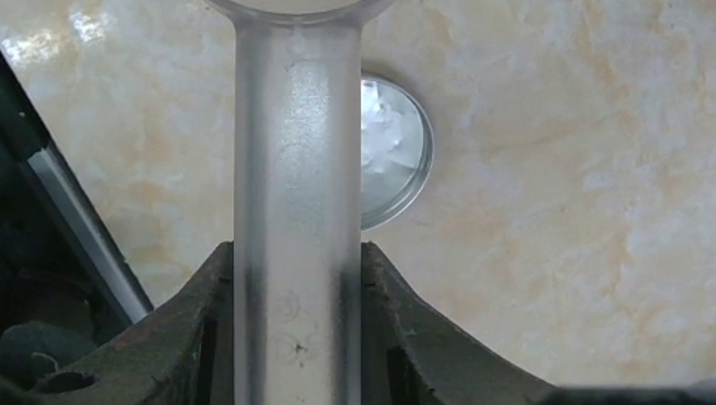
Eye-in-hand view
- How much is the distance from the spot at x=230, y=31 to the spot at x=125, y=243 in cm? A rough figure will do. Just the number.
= 12
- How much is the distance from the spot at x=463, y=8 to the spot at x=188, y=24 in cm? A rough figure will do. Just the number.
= 12
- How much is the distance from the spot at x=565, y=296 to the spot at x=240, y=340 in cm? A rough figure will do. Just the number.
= 31
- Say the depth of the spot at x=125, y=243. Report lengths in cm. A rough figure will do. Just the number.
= 31
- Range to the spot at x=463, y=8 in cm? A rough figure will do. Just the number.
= 27
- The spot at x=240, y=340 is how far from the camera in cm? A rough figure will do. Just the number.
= 11
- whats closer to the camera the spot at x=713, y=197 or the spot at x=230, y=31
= spot at x=230, y=31
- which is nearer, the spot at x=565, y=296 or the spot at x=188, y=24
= spot at x=188, y=24
